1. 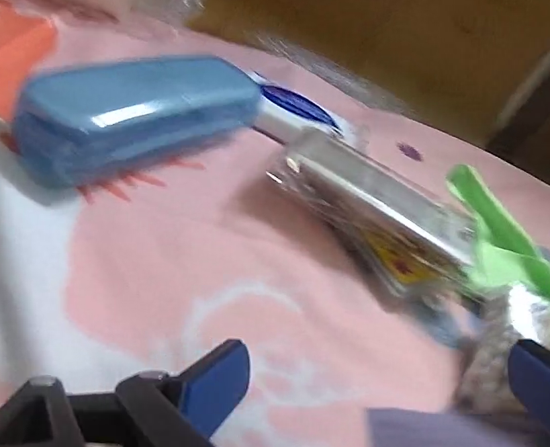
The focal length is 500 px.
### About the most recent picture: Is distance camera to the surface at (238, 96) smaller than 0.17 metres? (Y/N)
N

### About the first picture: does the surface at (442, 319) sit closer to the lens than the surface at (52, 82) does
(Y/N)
N

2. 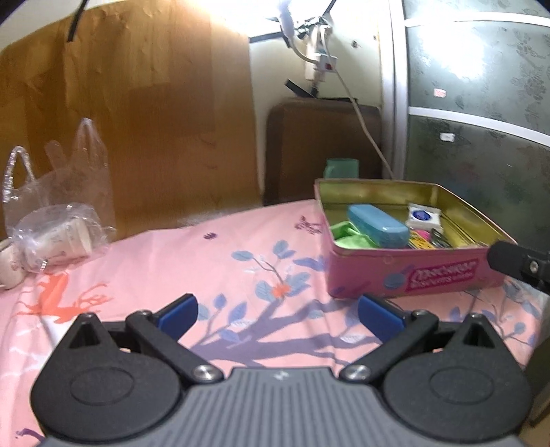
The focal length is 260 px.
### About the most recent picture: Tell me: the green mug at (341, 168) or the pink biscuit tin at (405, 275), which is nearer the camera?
the pink biscuit tin

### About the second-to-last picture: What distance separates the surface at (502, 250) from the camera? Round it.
0.28 metres

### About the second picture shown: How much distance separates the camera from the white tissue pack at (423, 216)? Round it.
0.48 metres

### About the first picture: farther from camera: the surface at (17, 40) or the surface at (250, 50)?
the surface at (250, 50)

